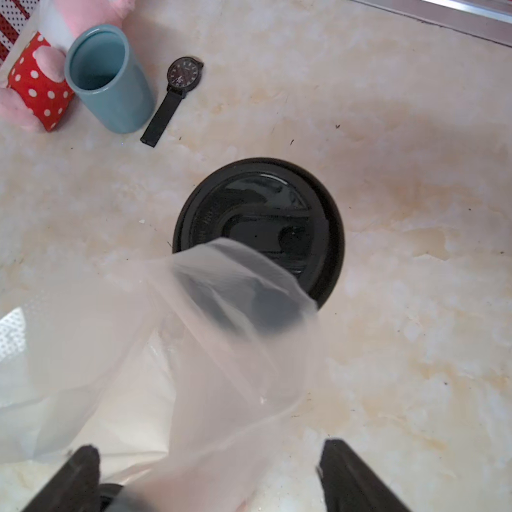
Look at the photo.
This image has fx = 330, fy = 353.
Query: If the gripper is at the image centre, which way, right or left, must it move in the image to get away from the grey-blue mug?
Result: Right.
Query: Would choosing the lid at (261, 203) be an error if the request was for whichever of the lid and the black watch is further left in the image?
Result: Yes.
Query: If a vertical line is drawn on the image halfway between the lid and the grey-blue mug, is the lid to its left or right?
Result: Right.
